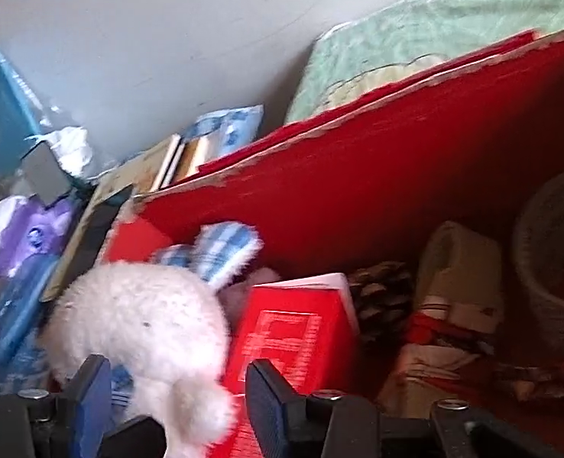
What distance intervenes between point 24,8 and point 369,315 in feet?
2.265

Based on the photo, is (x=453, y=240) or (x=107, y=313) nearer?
(x=107, y=313)

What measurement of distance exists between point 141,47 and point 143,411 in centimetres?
63.3

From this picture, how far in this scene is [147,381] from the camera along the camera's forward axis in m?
0.210

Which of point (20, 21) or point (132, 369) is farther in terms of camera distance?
point (20, 21)

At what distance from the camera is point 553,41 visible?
20.0 cm

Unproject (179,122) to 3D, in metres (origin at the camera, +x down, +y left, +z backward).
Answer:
(-0.158, 0.150, -0.825)

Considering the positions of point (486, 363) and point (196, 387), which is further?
point (486, 363)

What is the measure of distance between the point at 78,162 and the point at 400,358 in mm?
698

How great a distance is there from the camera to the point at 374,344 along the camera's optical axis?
0.290 meters

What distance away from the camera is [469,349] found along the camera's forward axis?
0.245 meters

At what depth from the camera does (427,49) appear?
498mm

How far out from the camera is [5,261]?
0.707 meters

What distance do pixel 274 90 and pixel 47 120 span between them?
34.9cm

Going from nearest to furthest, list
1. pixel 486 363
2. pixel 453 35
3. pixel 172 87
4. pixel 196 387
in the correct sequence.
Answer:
1. pixel 196 387
2. pixel 486 363
3. pixel 453 35
4. pixel 172 87

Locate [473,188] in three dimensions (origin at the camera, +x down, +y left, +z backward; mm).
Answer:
(-19, -93, -265)

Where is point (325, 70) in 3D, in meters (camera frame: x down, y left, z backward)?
(-0.167, -0.050, -0.590)

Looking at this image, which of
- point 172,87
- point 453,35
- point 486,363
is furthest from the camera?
point 172,87

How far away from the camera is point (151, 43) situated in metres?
0.724

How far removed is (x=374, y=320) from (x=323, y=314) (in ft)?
0.155

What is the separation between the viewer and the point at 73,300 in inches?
8.65

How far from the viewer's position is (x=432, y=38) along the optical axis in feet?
1.662

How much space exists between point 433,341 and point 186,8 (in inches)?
22.28
